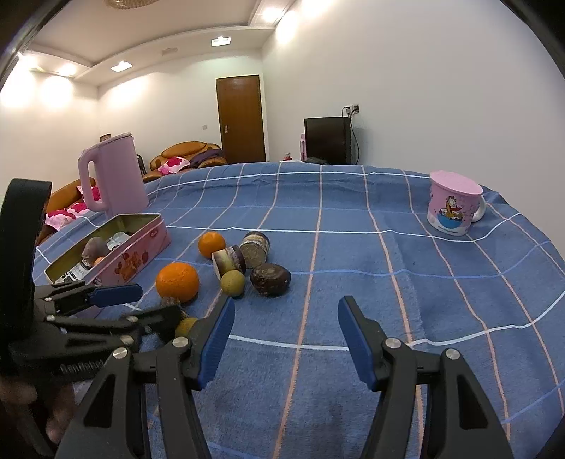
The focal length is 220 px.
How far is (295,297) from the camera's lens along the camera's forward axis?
201 millimetres

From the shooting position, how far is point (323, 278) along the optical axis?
8.65 inches

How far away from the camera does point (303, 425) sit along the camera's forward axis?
9.8 cm

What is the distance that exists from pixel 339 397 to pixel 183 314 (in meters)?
0.134

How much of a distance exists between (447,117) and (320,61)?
1.570 meters

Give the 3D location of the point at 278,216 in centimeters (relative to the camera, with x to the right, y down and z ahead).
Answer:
(-1.1, -4.5, 36.3)

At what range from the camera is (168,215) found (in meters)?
0.414

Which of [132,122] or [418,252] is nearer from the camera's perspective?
[418,252]

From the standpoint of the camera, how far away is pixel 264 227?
332 mm

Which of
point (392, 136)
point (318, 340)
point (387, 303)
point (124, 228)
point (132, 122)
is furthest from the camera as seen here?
point (132, 122)

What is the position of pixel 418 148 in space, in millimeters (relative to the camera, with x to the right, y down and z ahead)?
(771, -545, 988)

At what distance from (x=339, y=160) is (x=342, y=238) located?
1539 millimetres

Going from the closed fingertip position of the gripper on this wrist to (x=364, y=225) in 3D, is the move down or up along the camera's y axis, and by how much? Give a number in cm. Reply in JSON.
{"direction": "up", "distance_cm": 6.2}

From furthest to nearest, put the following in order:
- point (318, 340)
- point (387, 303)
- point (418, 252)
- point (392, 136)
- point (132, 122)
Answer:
point (132, 122), point (392, 136), point (418, 252), point (387, 303), point (318, 340)

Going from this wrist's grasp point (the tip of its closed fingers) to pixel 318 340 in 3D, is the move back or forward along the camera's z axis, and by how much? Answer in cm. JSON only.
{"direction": "forward", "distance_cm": 2.8}

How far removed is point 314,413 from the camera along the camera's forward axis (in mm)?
105

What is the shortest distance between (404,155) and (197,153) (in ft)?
11.497

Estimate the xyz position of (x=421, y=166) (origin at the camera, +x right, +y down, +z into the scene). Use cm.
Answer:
(78.8, -43.7, 101.1)

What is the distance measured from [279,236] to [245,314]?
14.0 cm

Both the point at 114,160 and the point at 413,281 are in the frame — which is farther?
the point at 114,160

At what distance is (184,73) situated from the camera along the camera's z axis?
9.730 ft

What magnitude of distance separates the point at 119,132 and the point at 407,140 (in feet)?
15.822

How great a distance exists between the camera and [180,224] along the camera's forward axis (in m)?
0.370

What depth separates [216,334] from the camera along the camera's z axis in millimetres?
84

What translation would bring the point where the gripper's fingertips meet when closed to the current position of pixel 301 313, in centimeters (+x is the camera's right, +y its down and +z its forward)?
(1.3, 2.5, 5.5)

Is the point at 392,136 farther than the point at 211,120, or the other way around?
the point at 211,120

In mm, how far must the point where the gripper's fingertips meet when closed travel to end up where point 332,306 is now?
73
